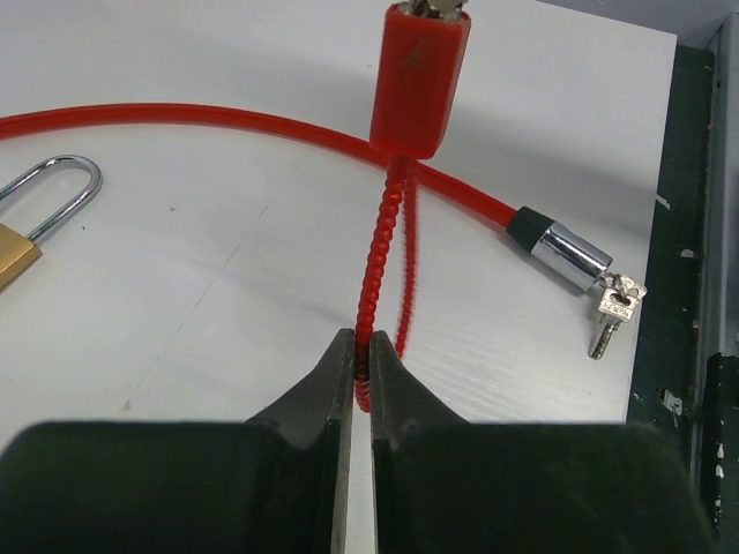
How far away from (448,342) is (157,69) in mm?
325

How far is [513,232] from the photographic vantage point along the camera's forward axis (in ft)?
0.90

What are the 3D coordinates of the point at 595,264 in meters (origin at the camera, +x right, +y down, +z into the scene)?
(0.126, -0.010, 0.253)

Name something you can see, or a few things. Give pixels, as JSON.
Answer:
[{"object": "thin red ribbed cord", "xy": [385, 221]}]

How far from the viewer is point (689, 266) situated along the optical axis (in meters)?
0.30

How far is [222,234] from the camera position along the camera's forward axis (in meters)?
0.28

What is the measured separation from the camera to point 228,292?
0.857 ft

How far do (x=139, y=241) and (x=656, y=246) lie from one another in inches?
13.53

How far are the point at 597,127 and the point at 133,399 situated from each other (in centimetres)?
36.6

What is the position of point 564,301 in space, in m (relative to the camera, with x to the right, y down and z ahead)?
(0.113, 0.011, 0.264)

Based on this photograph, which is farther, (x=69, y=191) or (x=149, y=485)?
(x=69, y=191)

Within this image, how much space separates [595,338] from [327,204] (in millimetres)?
182

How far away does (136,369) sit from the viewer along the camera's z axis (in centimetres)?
23.6

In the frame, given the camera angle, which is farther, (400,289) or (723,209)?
(723,209)

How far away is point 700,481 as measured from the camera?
0.732 ft

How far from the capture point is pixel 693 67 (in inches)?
16.42

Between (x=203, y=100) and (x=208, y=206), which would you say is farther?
(x=203, y=100)

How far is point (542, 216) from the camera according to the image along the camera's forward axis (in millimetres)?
270
